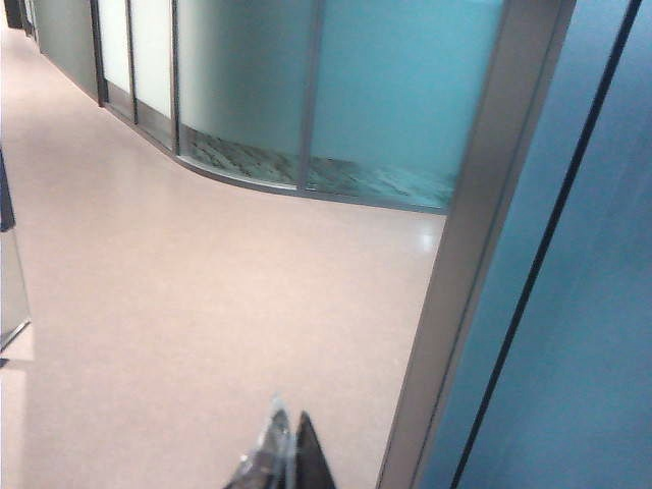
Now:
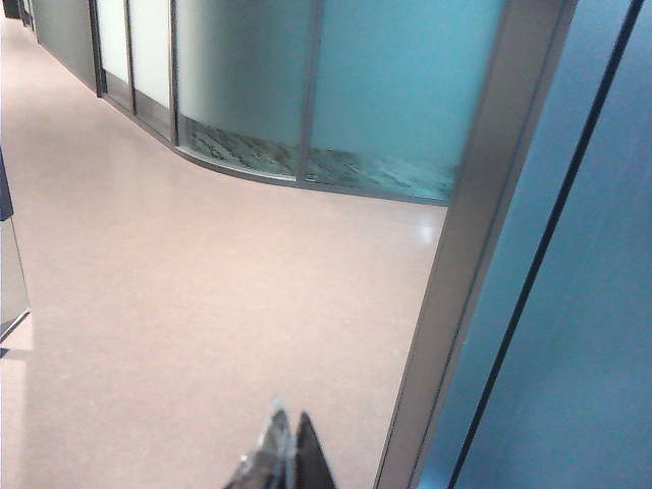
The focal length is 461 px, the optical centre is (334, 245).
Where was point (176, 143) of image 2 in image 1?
[177, 152]
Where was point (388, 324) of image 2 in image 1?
[389, 332]
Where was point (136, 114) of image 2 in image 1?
[137, 123]
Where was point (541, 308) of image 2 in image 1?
[539, 316]
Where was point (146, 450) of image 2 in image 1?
[146, 460]
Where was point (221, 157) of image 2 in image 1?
[222, 166]
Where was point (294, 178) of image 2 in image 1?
[295, 187]
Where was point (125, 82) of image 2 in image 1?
[126, 91]
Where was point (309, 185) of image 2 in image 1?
[309, 194]
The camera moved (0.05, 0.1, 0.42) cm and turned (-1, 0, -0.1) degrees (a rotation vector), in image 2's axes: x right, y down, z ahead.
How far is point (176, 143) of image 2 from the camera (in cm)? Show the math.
In image 1: (177, 152)
Lens distortion: small
Without the rotation = (177, 152) rotated by (1, 0, 0.1) degrees = (177, 143)
Shift in x = 177 - 176 = 1 px, too small to triangulate
Depth by eye ~ 294.7 cm
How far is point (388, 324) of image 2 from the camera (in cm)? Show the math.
In image 1: (389, 332)
Lens distortion: small
Without the rotation = (389, 332) rotated by (1, 0, 0.1) degrees = (389, 324)
Shift in x = 389 - 388 = 1 px, too small to triangulate
Depth by eye ~ 166.1 cm
